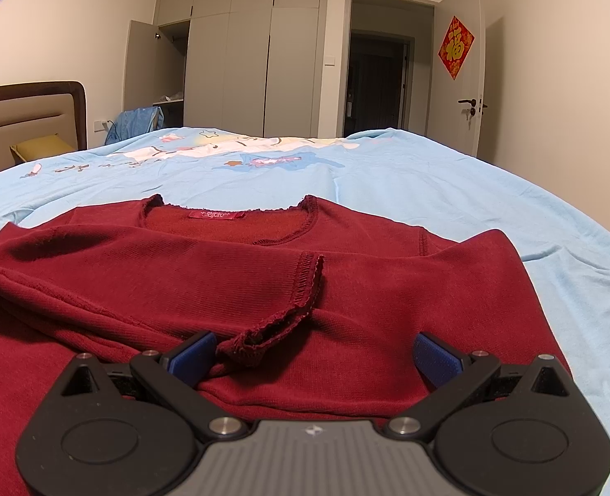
I'd like the distance from the camera to the spot at 186,114. Give it in metres.
About 2.62 m from the camera.
Of the spot at 79,302 and the spot at 489,105, which has the smaller depth?
The spot at 79,302, I think.
Can you estimate how far the spot at 371,48 is from the spot at 79,302 in metres?
Close to 4.52 m.
What's the distance to the spot at 371,48 from the camera position in metres?
It's roughly 3.51 m from the lens.
How far away from the viewer does the spot at 132,330 sit in metres?
Around 0.11 m.
